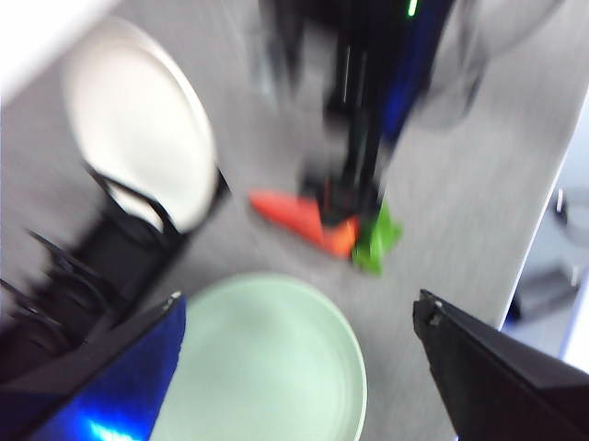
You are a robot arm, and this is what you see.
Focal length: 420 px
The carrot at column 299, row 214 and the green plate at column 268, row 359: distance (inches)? about 5.8 inches
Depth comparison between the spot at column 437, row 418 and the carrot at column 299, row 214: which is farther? the carrot at column 299, row 214
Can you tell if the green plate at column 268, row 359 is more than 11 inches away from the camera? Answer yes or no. yes
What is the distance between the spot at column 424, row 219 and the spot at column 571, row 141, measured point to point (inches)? about 7.3 inches
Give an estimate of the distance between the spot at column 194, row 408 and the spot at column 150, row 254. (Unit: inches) about 16.3 inches
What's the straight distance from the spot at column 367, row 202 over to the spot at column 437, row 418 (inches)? about 10.9 inches
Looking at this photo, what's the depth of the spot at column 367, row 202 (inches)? about 13.6 inches
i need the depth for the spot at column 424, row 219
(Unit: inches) about 17.4 inches
